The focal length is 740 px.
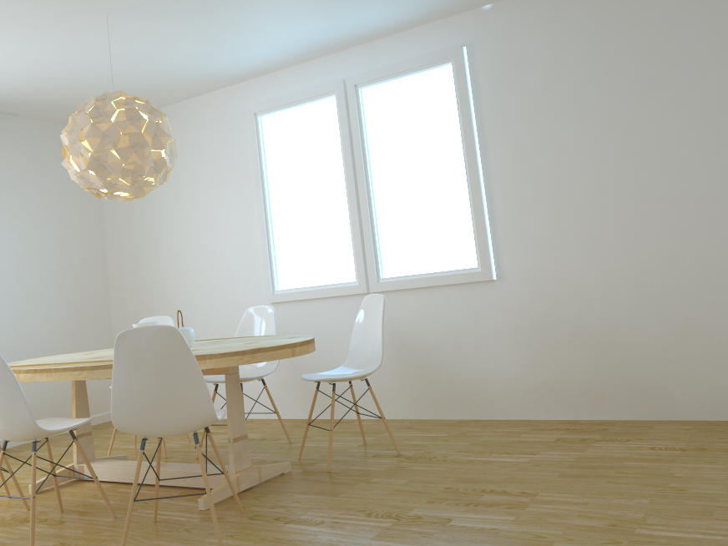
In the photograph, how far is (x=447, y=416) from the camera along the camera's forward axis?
16.7ft

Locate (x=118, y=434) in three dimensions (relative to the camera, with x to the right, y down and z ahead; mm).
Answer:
(-1952, 1277, 5950)

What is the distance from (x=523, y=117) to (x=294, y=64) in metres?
1.90

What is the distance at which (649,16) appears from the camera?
427 centimetres

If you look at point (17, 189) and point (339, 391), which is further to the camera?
point (17, 189)

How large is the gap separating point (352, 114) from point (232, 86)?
4.10 ft

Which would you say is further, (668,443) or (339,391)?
(339,391)

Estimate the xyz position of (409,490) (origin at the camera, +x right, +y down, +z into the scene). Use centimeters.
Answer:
(21, 100, 352)

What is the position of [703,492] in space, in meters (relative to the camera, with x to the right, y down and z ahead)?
(1.35, 0.87, 3.06)

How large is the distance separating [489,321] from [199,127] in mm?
2985

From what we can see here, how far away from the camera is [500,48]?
187 inches

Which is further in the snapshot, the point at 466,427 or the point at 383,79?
the point at 383,79

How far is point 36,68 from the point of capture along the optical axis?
5.00 meters

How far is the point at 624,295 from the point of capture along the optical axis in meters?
4.44

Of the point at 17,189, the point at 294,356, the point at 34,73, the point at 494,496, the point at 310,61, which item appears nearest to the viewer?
the point at 494,496

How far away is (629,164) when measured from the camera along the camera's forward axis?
4383 mm

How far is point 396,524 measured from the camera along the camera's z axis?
3.06 m

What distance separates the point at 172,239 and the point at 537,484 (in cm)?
405

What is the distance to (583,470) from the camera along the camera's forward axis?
139 inches

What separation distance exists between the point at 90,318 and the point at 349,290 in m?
2.67

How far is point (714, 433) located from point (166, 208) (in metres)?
4.53

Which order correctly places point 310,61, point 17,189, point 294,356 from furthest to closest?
point 17,189
point 310,61
point 294,356

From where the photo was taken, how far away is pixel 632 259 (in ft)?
14.5
